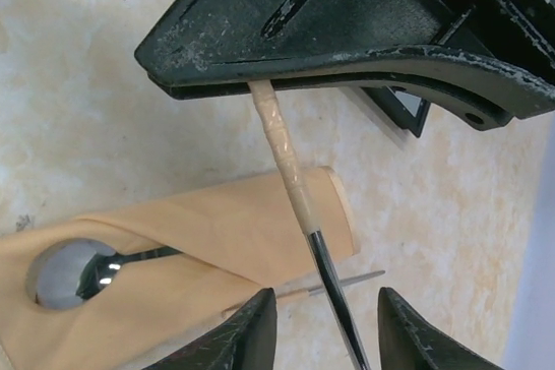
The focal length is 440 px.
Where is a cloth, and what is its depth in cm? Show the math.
Location: (229, 223)
Edge pixels: (110, 211), (146, 350)
Size in the image = √((146 - 110)² + (350 - 211)²) = 144 px
Real size ≈ 8.7 cm
Depth = focal length · real size / size in the image = 440 · 8.7 / 144 = 26.6 cm
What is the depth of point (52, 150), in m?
0.241
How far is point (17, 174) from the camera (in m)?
0.230
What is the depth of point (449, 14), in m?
0.128
